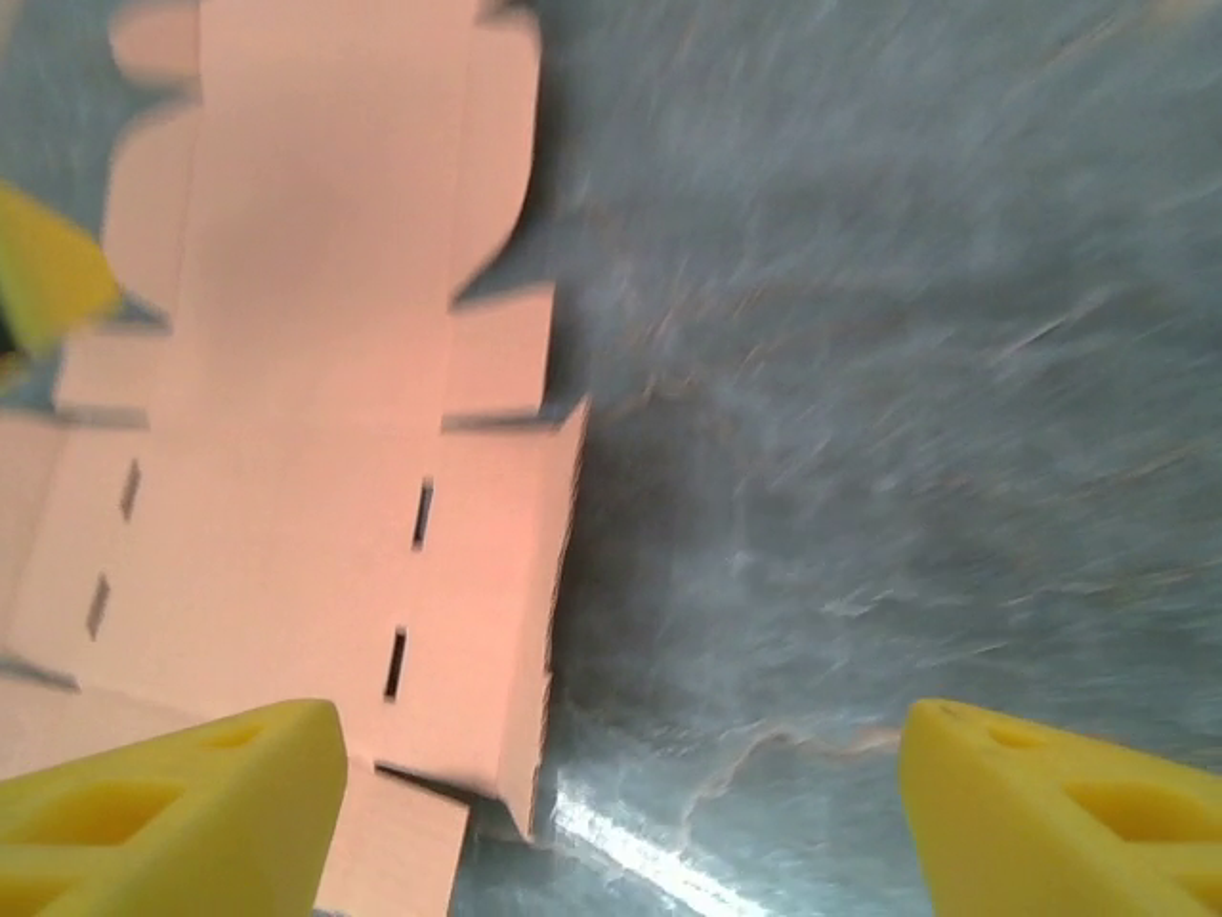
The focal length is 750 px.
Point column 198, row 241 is 0 mm above the table.
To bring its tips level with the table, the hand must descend 96 mm.
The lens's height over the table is 185 mm.
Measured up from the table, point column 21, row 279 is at 116 mm.
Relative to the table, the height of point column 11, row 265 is 118 mm.
